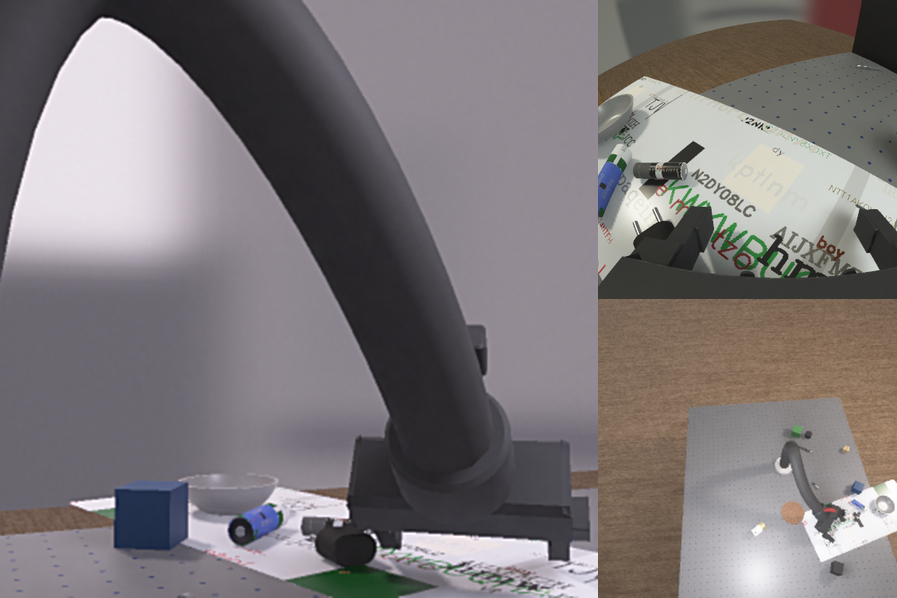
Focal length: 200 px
the battery at x=661, y=170 depth value = 6 in
estimated 3D distance, pixel x=653, y=231 to the bowl at x=606, y=118 = 9 in
the bowl at x=606, y=118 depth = 9 in
pixel x=628, y=165 depth (from camera) = 7 in
pixel x=653, y=231 distance from viewpoint = 4 in
pixel x=669, y=153 depth estimate = 7 in
